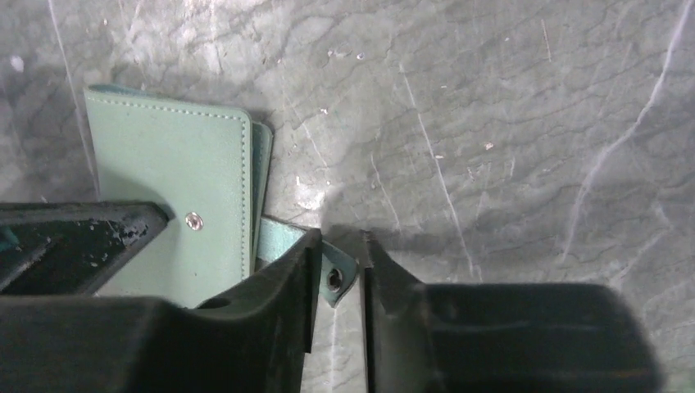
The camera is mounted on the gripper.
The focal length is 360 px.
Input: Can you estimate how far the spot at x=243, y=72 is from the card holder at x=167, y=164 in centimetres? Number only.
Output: 5.1
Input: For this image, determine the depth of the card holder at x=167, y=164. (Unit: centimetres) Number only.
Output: 14.9
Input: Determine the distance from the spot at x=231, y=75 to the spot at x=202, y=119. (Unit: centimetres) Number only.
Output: 2.1
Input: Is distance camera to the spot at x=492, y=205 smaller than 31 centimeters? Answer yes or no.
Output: yes
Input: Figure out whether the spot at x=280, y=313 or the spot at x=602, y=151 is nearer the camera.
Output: spot at x=280, y=313
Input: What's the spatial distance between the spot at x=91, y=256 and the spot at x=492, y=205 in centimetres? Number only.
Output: 16.2
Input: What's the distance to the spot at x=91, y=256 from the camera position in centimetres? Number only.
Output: 14.4
